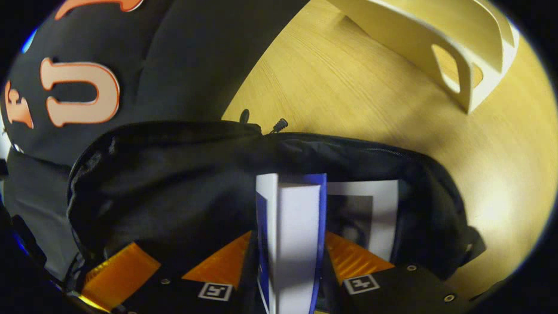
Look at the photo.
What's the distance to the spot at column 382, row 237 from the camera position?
0.171 metres.
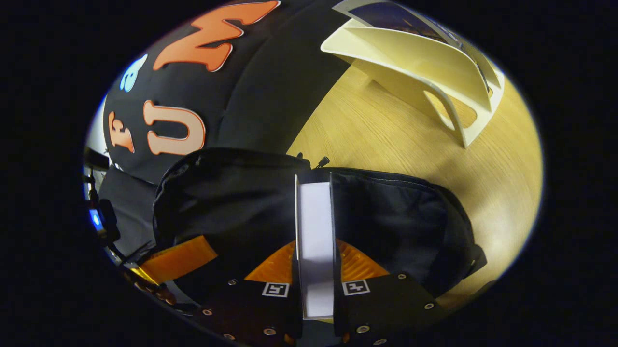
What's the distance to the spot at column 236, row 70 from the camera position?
0.319 metres.
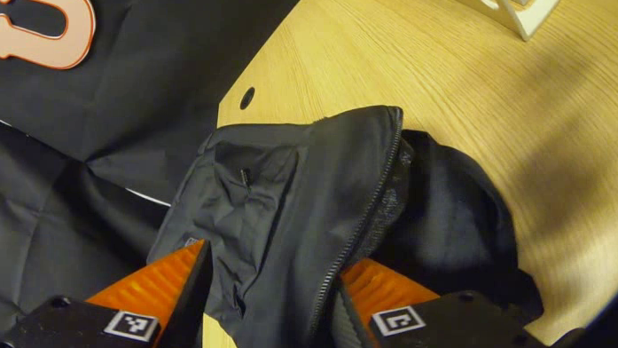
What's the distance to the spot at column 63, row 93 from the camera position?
0.543 metres.
